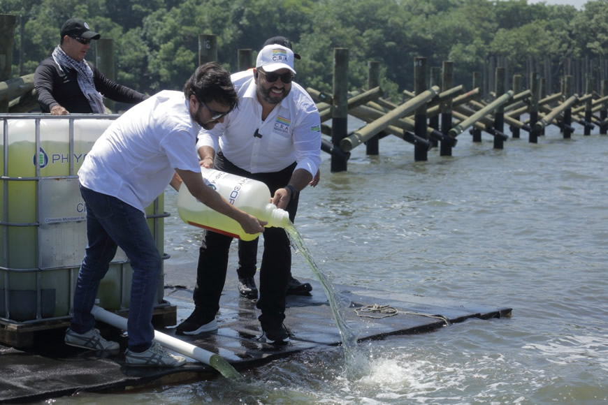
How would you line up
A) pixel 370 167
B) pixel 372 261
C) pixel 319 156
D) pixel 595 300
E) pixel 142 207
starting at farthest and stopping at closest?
pixel 370 167 → pixel 372 261 → pixel 595 300 → pixel 319 156 → pixel 142 207

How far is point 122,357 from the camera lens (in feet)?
17.6

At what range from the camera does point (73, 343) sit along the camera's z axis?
17.8 feet

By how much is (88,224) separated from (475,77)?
1092 inches

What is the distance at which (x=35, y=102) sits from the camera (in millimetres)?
11922

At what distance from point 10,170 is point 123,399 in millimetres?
1506

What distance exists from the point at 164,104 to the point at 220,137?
1.32 metres

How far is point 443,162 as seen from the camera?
22938mm

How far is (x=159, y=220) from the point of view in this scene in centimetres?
591

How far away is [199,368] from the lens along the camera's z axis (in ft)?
17.2

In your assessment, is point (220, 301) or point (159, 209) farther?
point (220, 301)

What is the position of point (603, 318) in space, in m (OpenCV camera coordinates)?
(2.39, 0.92, 7.45)

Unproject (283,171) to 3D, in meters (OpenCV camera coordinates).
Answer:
(-0.14, -0.21, 6.21)

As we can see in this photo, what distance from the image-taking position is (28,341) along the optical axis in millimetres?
5430

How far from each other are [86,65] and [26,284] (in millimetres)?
2153

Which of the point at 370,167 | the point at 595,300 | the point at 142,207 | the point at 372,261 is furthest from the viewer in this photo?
the point at 370,167

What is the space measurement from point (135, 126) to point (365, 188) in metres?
12.3

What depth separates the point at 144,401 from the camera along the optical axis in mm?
4879

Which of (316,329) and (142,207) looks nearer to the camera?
(142,207)

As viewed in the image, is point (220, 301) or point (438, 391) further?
point (220, 301)

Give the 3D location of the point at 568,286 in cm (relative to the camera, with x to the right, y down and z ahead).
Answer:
(243, 77, 860)

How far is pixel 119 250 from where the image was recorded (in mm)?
5777

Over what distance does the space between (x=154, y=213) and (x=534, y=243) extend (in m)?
6.53
